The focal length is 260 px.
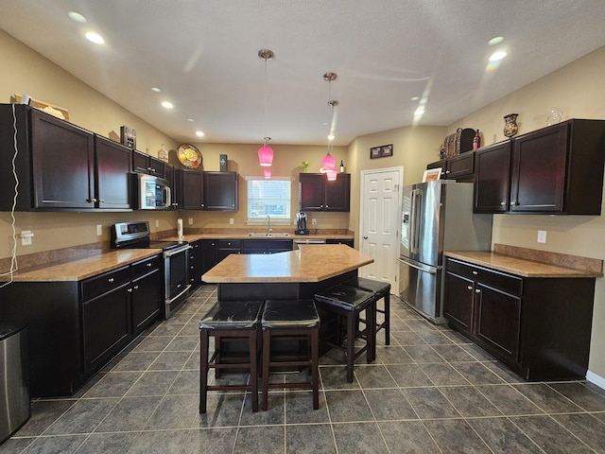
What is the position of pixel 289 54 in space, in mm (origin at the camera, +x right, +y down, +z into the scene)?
(-112, -1513, 2293)

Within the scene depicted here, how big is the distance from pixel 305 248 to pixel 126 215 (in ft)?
8.17

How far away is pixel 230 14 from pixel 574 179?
2963 millimetres

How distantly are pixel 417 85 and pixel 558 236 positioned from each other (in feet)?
6.69

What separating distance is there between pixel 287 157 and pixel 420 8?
3902mm

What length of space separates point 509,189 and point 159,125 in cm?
493

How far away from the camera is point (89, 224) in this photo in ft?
9.48

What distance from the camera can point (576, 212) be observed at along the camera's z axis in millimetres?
2150

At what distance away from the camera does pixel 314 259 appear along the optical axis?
2.58 metres

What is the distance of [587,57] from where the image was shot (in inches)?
89.0

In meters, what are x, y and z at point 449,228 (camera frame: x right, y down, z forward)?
(1.83, 0.02, 3.26)

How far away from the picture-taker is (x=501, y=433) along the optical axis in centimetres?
169

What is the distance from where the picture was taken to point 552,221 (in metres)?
2.52

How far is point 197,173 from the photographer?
16.3 feet

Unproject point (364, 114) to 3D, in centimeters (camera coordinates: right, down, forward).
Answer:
(88, -160, 374)

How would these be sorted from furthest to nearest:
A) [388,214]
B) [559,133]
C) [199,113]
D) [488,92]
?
1. [388,214]
2. [199,113]
3. [488,92]
4. [559,133]

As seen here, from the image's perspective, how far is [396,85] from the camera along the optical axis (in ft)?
9.36

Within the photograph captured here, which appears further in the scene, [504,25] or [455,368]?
[455,368]

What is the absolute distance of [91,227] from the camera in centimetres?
291

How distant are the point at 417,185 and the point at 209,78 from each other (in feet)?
9.48

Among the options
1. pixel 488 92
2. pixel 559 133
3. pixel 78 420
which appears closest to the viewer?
pixel 78 420

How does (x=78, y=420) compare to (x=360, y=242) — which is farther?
(x=360, y=242)

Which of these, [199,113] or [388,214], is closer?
[199,113]
